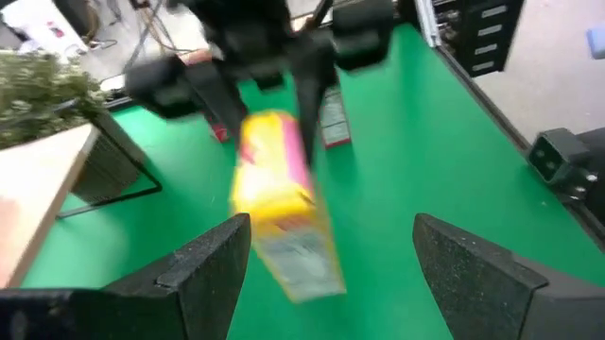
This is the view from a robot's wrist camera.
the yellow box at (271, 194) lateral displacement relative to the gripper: Left: 0.027 meters.
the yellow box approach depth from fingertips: 0.042 meters.
